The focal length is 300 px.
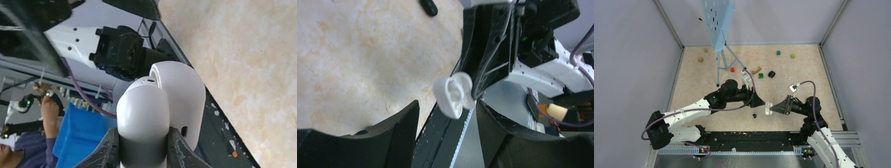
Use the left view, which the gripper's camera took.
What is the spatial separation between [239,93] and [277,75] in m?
0.062

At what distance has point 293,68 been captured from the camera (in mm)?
311

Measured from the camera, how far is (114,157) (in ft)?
0.357

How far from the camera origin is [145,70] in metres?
0.556

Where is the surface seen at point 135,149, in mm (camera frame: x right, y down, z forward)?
(-6, 29, 131)

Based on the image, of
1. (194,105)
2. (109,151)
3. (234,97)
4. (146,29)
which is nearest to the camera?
(109,151)

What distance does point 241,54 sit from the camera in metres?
0.400

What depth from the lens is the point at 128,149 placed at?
13.1 cm

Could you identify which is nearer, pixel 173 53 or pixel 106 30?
pixel 106 30

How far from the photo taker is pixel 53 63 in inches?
6.19

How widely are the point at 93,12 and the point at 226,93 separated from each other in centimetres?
52.8

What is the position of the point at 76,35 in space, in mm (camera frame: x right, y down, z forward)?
(-125, -85, 522)

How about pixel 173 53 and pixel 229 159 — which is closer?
pixel 229 159

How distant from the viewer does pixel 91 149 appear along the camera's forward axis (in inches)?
33.49

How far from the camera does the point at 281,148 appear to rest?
29.8cm

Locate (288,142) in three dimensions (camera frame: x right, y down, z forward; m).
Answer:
(0.141, 0.059, 0.292)

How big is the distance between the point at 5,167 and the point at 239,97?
1.716 metres

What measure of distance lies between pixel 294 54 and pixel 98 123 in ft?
2.198

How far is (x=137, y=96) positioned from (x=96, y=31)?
41.9cm

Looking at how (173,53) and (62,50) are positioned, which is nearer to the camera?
(62,50)

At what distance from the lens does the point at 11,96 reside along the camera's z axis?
2.853ft

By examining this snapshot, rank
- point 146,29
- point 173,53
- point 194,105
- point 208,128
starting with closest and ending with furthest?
1. point 194,105
2. point 208,128
3. point 173,53
4. point 146,29

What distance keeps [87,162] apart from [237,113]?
306 mm
